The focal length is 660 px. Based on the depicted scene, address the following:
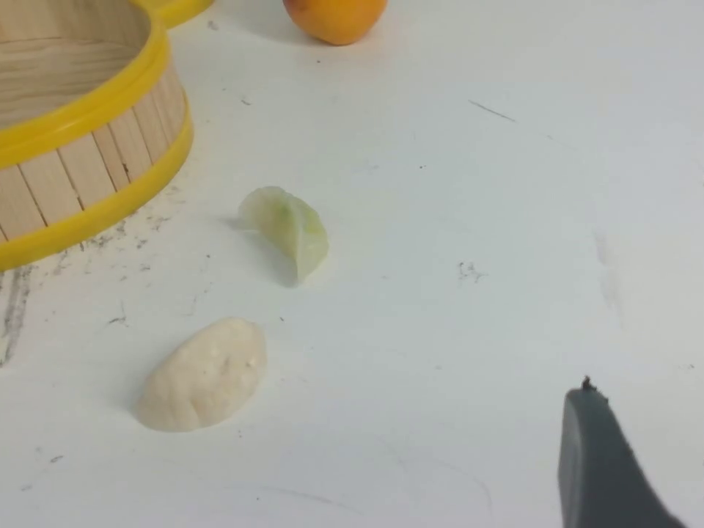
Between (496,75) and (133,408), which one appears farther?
(496,75)

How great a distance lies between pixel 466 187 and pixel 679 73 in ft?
0.660

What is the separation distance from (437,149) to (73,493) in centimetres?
26.4

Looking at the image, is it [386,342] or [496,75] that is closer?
[386,342]

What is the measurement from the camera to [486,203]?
35.6 centimetres

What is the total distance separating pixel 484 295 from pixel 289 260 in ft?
0.322

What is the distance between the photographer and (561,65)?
0.470 metres

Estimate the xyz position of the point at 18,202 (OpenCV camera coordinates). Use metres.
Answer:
(-0.156, -0.029, 0.328)

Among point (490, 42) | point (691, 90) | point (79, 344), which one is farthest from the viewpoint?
point (490, 42)

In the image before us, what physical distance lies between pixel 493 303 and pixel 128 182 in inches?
8.01

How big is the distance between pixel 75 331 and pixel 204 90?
226mm

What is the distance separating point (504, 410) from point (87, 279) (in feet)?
0.686

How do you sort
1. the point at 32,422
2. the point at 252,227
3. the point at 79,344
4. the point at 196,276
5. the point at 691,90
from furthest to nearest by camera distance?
1. the point at 691,90
2. the point at 252,227
3. the point at 196,276
4. the point at 79,344
5. the point at 32,422

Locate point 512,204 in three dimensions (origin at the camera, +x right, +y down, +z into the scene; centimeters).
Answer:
(8.7, -3.2, 35.4)

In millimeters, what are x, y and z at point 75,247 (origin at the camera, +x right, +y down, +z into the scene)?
(-141, -8, 353)

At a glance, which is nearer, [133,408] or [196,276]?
[133,408]

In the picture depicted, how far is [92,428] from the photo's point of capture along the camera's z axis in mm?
267

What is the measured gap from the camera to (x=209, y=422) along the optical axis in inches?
10.32

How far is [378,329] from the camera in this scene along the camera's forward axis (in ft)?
0.963

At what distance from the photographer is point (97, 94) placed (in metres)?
0.333

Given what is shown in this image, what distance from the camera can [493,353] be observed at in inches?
10.93

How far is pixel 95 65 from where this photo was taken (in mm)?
442

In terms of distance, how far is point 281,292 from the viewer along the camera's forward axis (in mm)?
316
